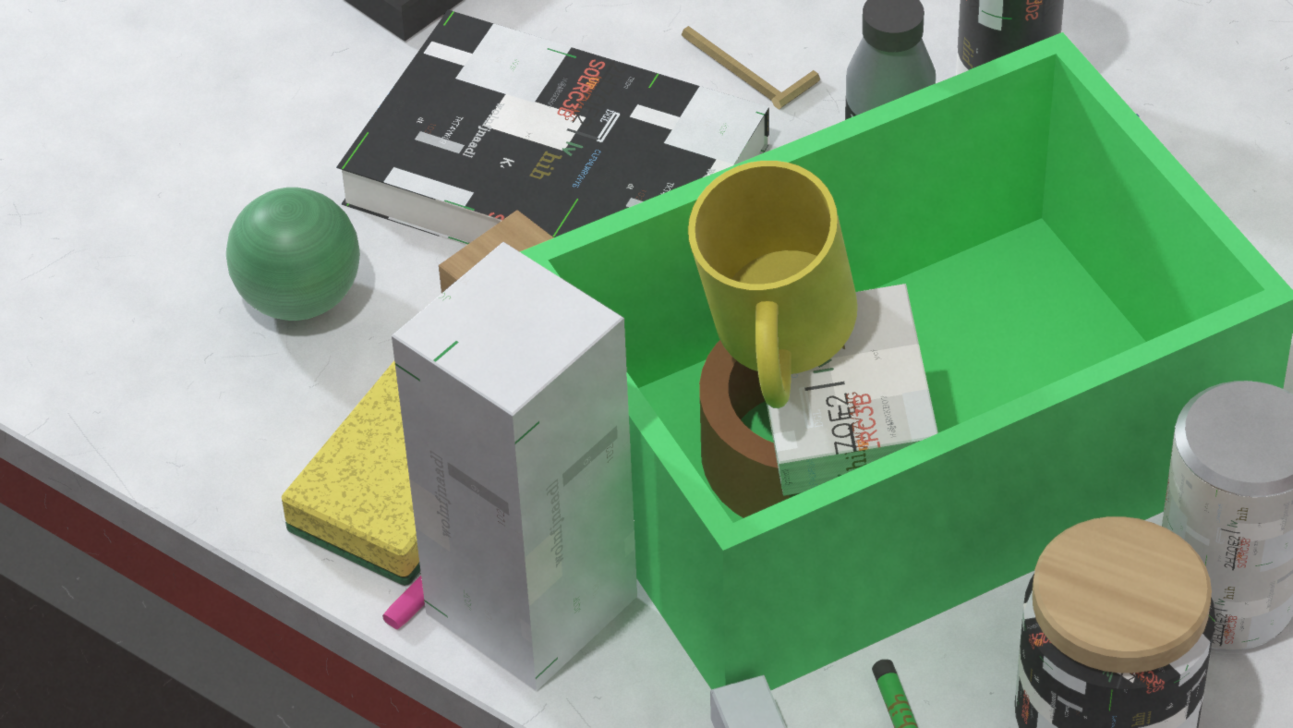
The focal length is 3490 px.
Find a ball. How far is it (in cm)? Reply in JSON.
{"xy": [293, 253], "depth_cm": 171.0}
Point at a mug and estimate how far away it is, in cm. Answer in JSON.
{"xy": [767, 245], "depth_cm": 163.9}
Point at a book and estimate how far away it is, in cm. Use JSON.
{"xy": [535, 135], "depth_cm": 180.0}
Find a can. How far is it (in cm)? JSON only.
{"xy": [1238, 504], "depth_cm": 152.5}
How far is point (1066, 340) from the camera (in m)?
1.73
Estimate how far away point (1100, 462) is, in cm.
160.5
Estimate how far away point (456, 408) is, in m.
1.49
